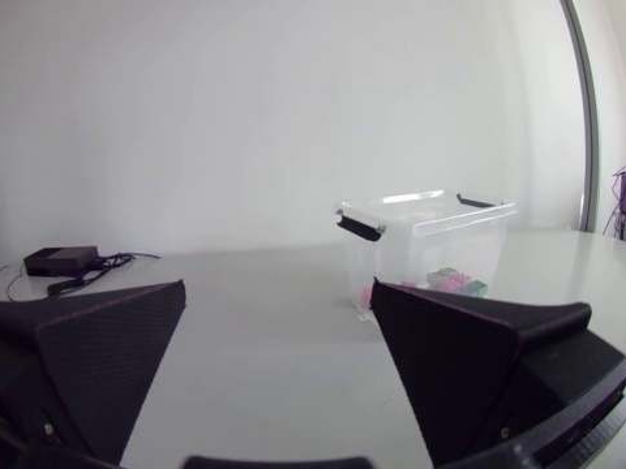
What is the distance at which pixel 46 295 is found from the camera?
48.8 centimetres

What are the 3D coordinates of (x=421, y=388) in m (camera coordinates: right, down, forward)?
(0.032, 0.045, 0.073)

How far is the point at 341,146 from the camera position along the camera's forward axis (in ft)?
2.559

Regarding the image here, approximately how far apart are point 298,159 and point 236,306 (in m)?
0.435

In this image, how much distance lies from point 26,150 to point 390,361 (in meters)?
1.196

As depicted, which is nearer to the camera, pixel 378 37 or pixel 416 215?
pixel 416 215

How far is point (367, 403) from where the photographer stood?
291 millimetres

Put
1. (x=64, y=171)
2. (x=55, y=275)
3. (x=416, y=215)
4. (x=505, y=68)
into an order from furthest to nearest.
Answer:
(x=505, y=68), (x=64, y=171), (x=55, y=275), (x=416, y=215)

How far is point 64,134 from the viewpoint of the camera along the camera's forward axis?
0.644 m

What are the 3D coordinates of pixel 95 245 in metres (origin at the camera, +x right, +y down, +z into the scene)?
(-0.685, 0.049, 0.757)

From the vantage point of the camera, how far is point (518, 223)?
941mm

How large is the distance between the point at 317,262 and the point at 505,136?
31.20 inches

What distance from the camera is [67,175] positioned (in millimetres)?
681

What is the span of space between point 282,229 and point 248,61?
1.569ft

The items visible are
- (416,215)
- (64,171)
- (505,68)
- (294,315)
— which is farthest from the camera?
(505,68)

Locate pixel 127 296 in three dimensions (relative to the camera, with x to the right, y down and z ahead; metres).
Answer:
(-0.048, 0.017, 0.065)

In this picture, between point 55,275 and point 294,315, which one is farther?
point 55,275

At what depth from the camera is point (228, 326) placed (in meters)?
0.451

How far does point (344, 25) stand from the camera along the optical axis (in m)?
0.683

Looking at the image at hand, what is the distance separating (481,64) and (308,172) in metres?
0.718

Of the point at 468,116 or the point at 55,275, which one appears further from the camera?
the point at 468,116

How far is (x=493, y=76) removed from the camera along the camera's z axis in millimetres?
777

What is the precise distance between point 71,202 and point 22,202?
0.266 m
